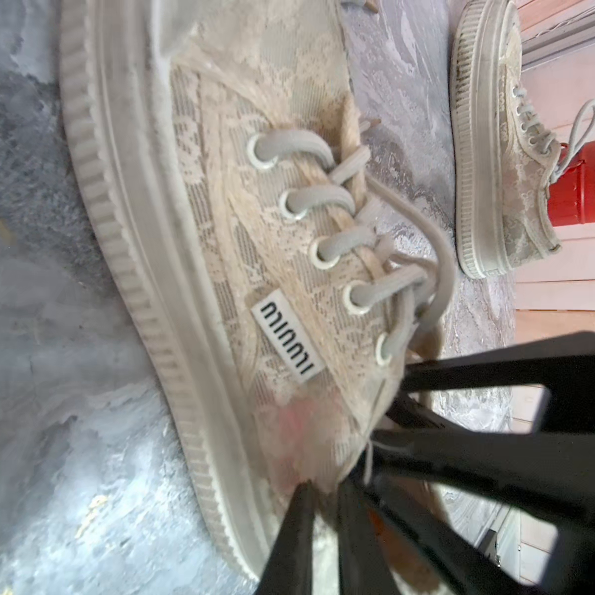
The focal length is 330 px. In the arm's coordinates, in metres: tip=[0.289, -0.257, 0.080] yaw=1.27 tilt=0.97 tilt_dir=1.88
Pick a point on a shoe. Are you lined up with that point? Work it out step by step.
Shoe: pixel (508, 151)
Going straight down, the gripper lands at: (206, 439)
Gap right in the picture ~ 0.266 m
Gap up in the picture ~ 0.187 m
Picture right, in the arm's axes = (cos(yaw), sin(yaw)) = (cos(1.27), sin(1.27)) = (0.296, 0.955)
Picture up, in the arm's axes = (-sin(yaw), cos(yaw)) = (-0.955, 0.296)
Move = gap right * picture right + gap up * picture up = 0.266 * (0.296, 0.955) + 0.187 * (-0.955, 0.296) = (-0.100, 0.309) m
Target = tip + move = (0.289, -0.257) + (-0.100, 0.309) = (0.189, 0.052) m
Length of the move = sqrt((-0.100)**2 + 0.309**2) = 0.325 m
Lined up (within 0.02 m)? 0.325 >= 0.02, so no
